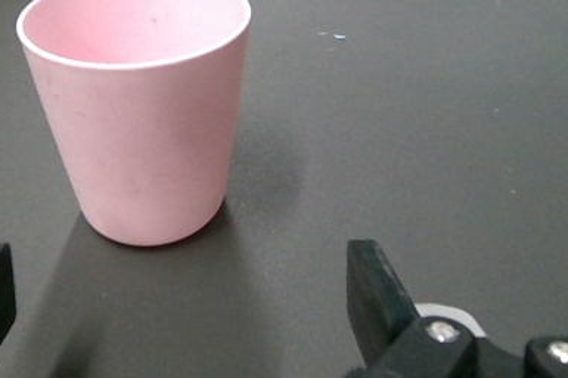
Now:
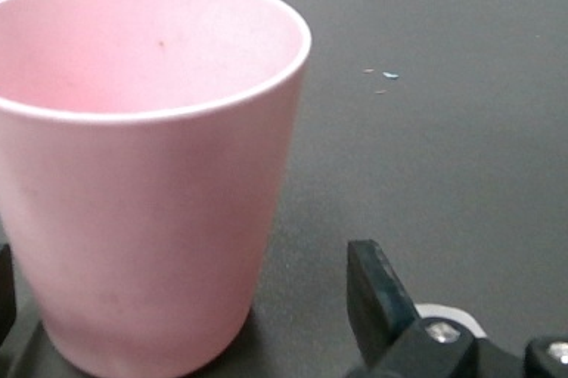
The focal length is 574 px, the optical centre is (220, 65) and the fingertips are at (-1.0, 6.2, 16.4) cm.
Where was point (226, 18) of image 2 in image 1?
[199, 1]
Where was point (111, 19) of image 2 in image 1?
[118, 6]
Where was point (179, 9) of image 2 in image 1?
out of view
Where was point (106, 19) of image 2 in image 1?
[115, 6]
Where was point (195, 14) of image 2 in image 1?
out of view
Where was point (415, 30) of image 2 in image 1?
out of view
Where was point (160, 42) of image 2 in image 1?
[153, 18]
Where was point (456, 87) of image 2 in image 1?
[392, 45]
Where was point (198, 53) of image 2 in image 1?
[179, 25]
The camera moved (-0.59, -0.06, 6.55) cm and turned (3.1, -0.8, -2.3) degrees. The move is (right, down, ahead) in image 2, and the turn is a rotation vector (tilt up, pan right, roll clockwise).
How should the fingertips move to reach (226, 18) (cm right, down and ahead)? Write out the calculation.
Match in image 1: (199, 1)
Lens distortion: small
Without the rotation = (199, 1) rotated by (-3.1, 0.8, 2.3) degrees = (209, 32)
Disparity in x = 209 − 226 = -17 px
Pixels from centre = 209 − 220 = -11 px
Depth = (focal length × move right − pixels from centre × move ahead) ÷ disparity = (574 × (-0.59) − (-11) × 6.55) ÷ (-17) = (-338.66 − (-72.05)) ÷ (-17) = -266.61 ÷ (-17) = 15.7 cm
Right of the camera = (x − centre x) × depth ÷ focal length = (226 − 220) × 15.7 ÷ 574 = 0.2 cm
Down from the camera = (y − centre y) × depth ÷ focal length = (18 − 65) × 15.7 ÷ 574 = -1.3 cm
From the fingertips = (right, down, depth) − fingertips = (0.2, -1.3, 15.7) − (-1.0, 6.2, 16.4) = (1.2, -7.5, -0.7) cm
Would closing now pinch that exact spot? no
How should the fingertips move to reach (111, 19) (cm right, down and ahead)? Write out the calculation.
Match in image 1: (118, 6)
Lens distortion: small
Without the rotation = (118, 6) rotated by (-3.1, 0.8, 2.3) degrees = (128, 33)
Disparity in x = 128 − 111 = 17 px
Pixels from centre = 128 − 220 = -92 px
Depth = (focal length × move right − pixels from centre × move ahead) ÷ disparity = (574 × (-0.59) − (-92) × 6.55) ÷ 17 = (-338.66 − (-602.6)) ÷ 17 = 263.94 ÷ 17 = 15.5 cm
Right of the camera = (x − centre x) × depth ÷ focal length = (111 − 220) × 15.5 ÷ 574 = -2.9 cm
Down from the camera = (y − centre y) × depth ÷ focal length = (19 − 65) × 15.5 ÷ 574 = -1.2 cm
From the fingertips = (right, down, depth) − fingertips = (-2.9, -1.2, 15.5) − (-1.0, 6.2, 16.4) = (-1.9, -7.4, -0.9) cm
Would closing now pinch that exact spot? no
